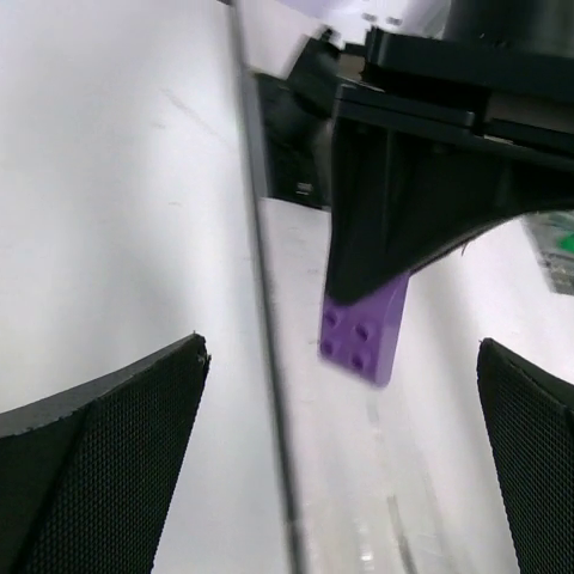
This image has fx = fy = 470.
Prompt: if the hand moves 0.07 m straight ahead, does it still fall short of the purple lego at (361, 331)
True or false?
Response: false

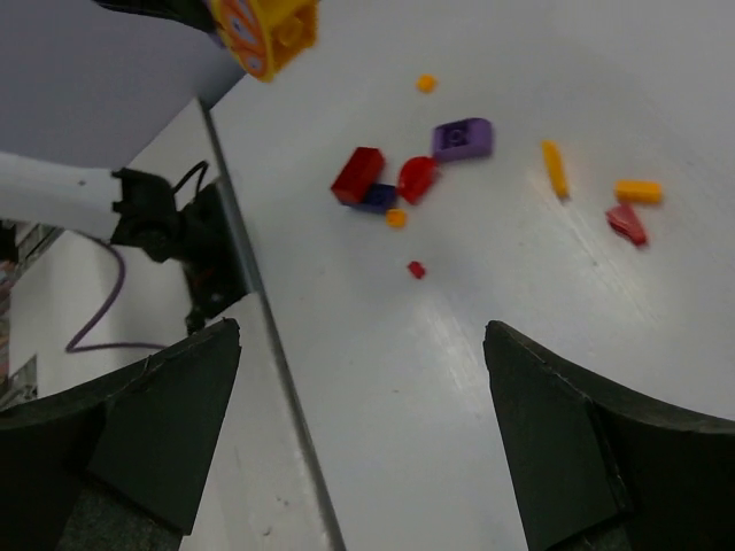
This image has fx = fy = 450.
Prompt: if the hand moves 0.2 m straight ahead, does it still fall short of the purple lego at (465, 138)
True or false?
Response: true

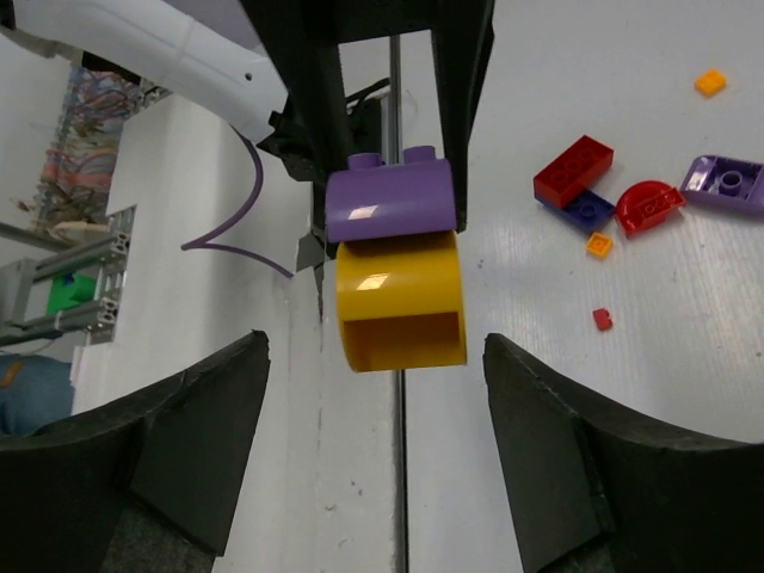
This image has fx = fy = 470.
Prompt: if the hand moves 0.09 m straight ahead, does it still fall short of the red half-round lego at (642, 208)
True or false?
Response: true

